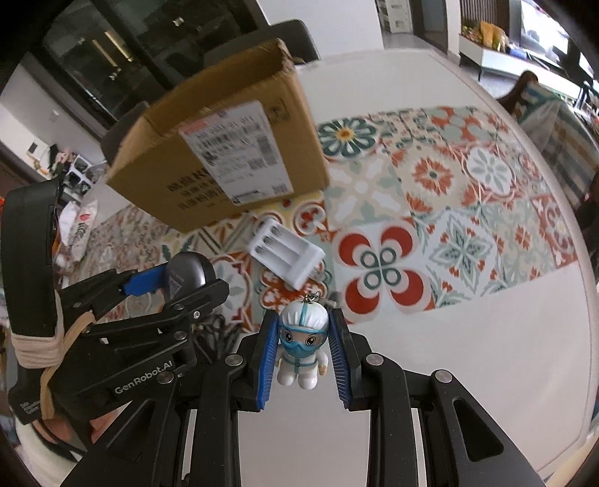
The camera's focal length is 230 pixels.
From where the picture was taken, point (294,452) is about 174 mm away.
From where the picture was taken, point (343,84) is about 347 mm away.
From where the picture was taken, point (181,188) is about 223 mm away.
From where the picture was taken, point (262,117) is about 161 mm away.
